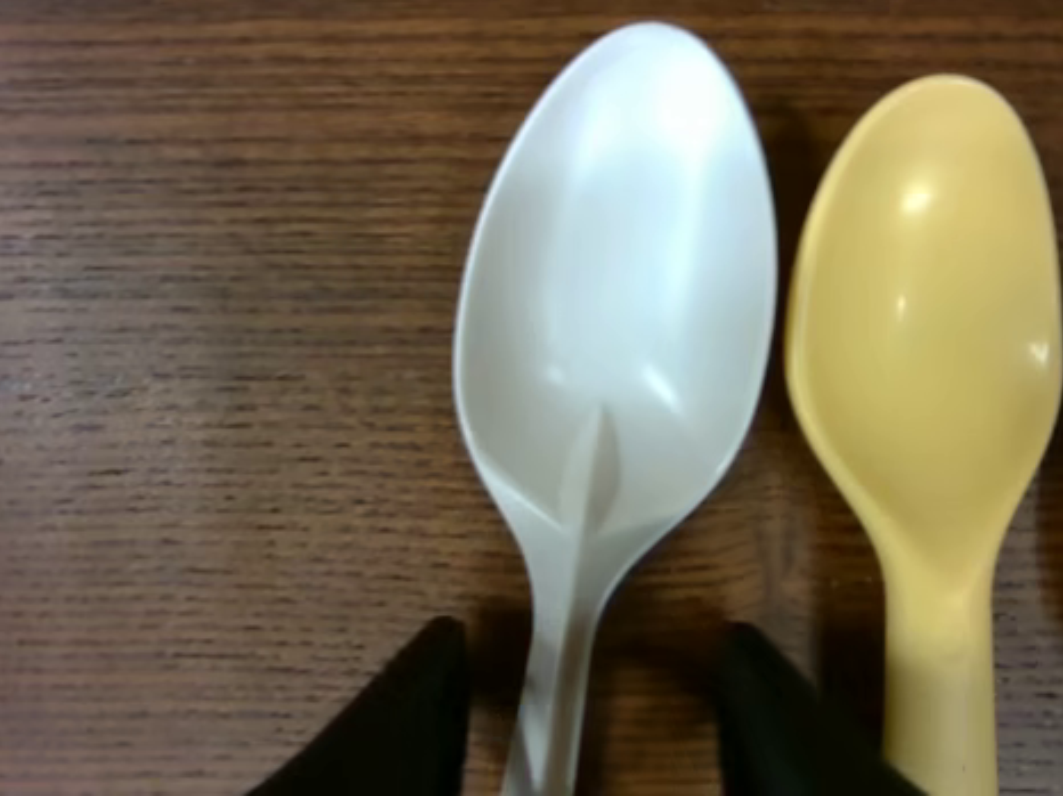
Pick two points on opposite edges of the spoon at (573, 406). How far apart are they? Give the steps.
True span ≈ 3.5 cm
Opposite edges: (454, 387), (742, 435)
Span in the image = √((742 − 454)² + (435 − 387)²) = 292 px
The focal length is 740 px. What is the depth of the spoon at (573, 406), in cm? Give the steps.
Depth = focal length × true span ÷ span in the image = 740 × 3.5 ÷ 292 = 8.9 cm
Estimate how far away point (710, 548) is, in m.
0.099
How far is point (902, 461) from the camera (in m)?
0.087
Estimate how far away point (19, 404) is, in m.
0.101
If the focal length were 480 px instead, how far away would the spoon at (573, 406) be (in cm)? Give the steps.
Depth = focal length × true span ÷ span in the image = 480 × 3.5 ÷ 292 = 5.8 cm
